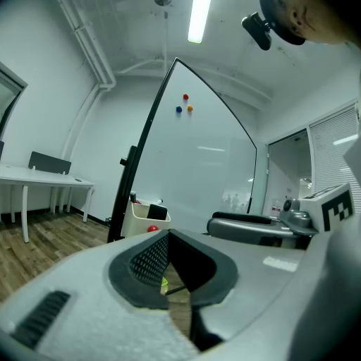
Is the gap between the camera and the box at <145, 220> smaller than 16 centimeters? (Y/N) N.
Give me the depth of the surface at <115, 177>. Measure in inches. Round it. I'd estimate 65 inches.
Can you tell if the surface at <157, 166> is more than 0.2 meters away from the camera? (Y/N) Y.
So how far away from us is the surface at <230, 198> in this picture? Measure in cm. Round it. Its depth is about 74 centimeters.
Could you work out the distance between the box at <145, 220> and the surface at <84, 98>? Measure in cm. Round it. I'd say 253 centimeters.
